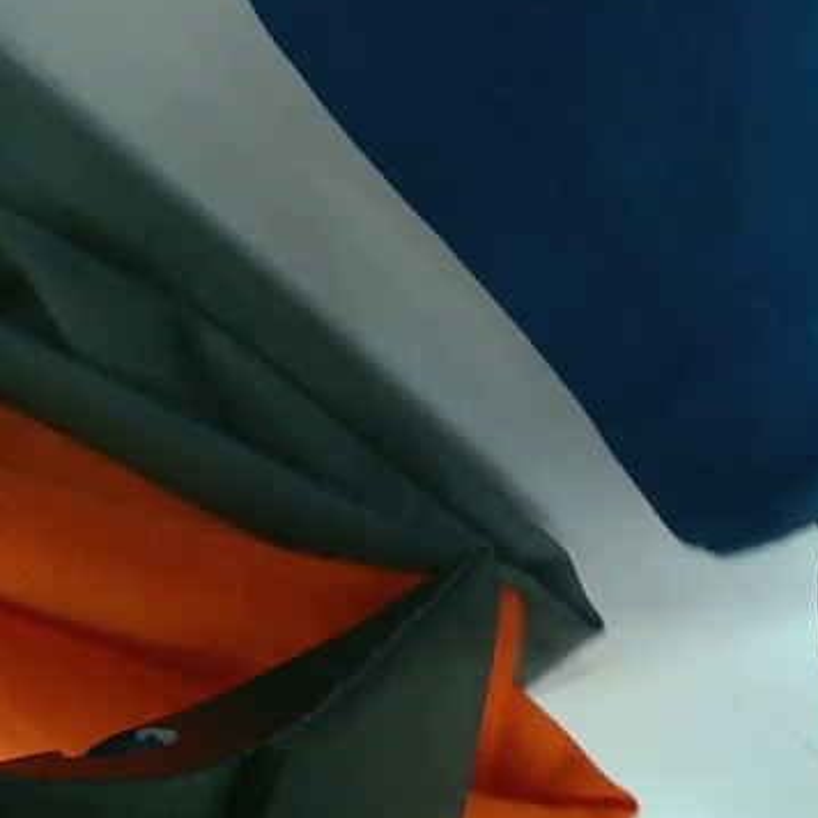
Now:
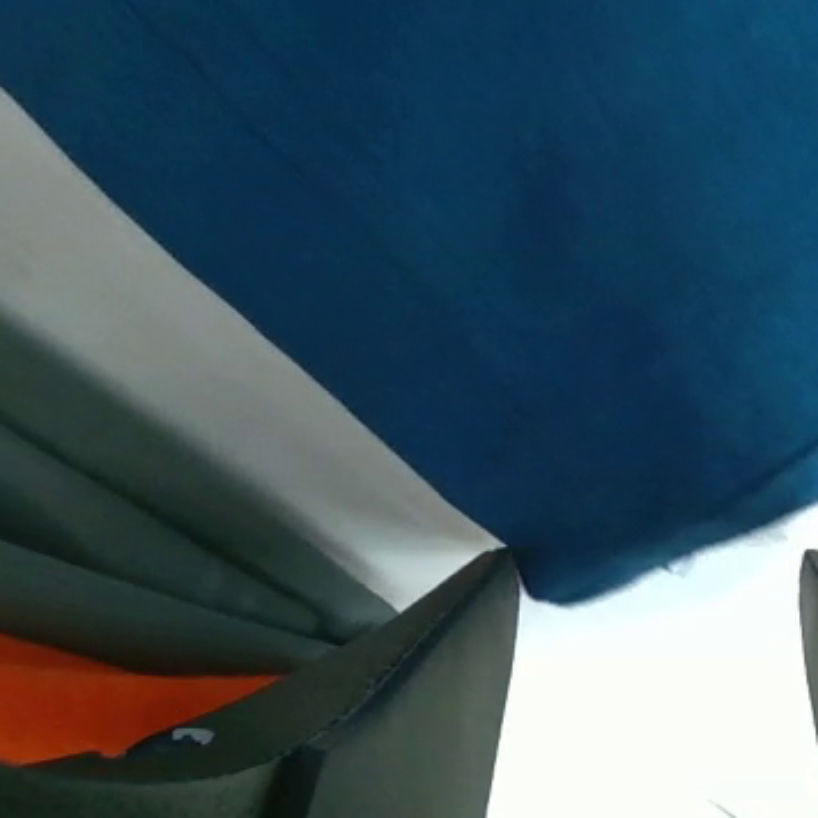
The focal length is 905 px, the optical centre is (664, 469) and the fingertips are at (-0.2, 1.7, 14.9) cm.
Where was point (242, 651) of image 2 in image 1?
[424, 560]
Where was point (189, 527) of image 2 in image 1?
[393, 458]
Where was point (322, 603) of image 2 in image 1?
[499, 536]
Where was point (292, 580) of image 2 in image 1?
[476, 515]
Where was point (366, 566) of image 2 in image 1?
[541, 511]
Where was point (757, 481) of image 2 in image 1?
out of view
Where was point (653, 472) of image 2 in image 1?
[809, 425]
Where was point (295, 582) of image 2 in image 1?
[478, 517]
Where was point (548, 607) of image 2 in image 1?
[702, 558]
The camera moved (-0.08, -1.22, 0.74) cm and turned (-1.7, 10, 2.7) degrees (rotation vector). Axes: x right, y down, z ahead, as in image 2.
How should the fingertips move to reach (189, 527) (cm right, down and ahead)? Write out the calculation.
In image 1: (393, 458)
Lens distortion: small
Corrected for the turn = (393, 458) rotated by (1.7, -10, -2.7) degrees = (208, 447)
Parallax in y = 447 − 527 = -80 px
Pixels from centre = 447 − 469 = -22 px
Depth = (focal length × move down − pixels from centre × move ahead) ÷ parallax = (905 × (-1.22) − (-22) × 0.74) ÷ (-80) = (-1104.1 − (-16.28)) ÷ (-80) = -1087.82 ÷ (-80) = 13.6 cm
Right of the camera = (x − centre x) × depth ÷ focal length = (189 − 664) × 13.6 ÷ 905 = -7.1 cm
Down from the camera = (y − centre y) × depth ÷ focal length = (527 − 469) × 13.6 ÷ 905 = 0.9 cm
Offset = (right, down, depth) − fingertips = (-7.1, 0.9, 13.6) − (-0.2, 1.7, 14.9) = (-6.9, -0.8, -1.3) cm
Would the fingertips close on that exact spot? no
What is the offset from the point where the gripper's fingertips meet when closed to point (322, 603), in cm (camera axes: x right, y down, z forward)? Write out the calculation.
In image 1: (499, 536)
Lens distortion: small
Corrected for the turn = (499, 536) rotated by (1.7, -10, -2.7) degrees = (332, 523)
Parallax in y = 523 − 603 = -80 px
Pixels from centre = 523 − 469 = 54 px
Depth = (focal length × move down − pixels from centre × move ahead) ÷ parallax = (905 × (-1.22) − 54 × 0.74) ÷ (-80) = (-1104.1 − 39.96) ÷ (-80) = -1144.06 ÷ (-80) = 14.3 cm
Right of the camera = (x − centre x) × depth ÷ focal length = (322 − 664) × 14.3 ÷ 905 = -5.4 cm
Down from the camera = (y − centre y) × depth ÷ focal length = (603 − 469) × 14.3 ÷ 905 = 2.1 cm
Offset = (right, down, depth) − fingertips = (-5.4, 2.1, 14.3) − (-0.2, 1.7, 14.9) = (-5.2, 0.4, -0.6) cm
Would the fingertips close on that exact spot? no
